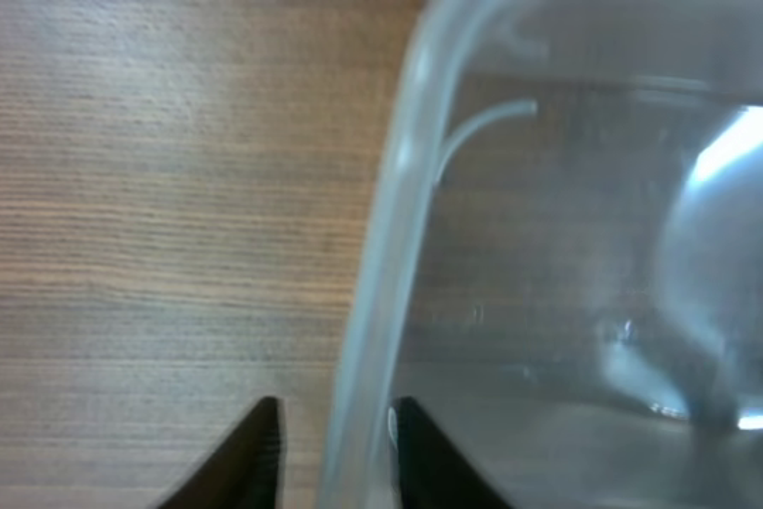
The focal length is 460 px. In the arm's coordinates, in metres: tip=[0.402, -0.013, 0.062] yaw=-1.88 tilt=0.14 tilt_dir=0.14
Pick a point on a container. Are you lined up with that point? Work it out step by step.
Container: pixel (572, 311)
Going straight down, the gripper lands at: (354, 284)
Offset right in the image ~ 0.078 m
Offset up in the image ~ -0.009 m
Image right, in the arm's axes = (cos(yaw), sin(yaw)) = (cos(-1.88), sin(-1.88)) = (-0.304, -0.953)
Image up, in the arm's axes = (-sin(yaw), cos(yaw)) = (0.953, -0.304)
Move = offset right * image right + offset up * image up = 0.078 * (-0.304, -0.953) + (-0.009) * (0.953, -0.304) = (-0.032, -0.072) m
Goal = tip + move = (0.402, -0.013) + (-0.032, -0.072) = (0.370, -0.085) m
Distance to move = sqrt((-0.032)**2 + (-0.072)**2) = 0.079 m
Lined up (within 0.02 m)? 0.079 >= 0.02, so no
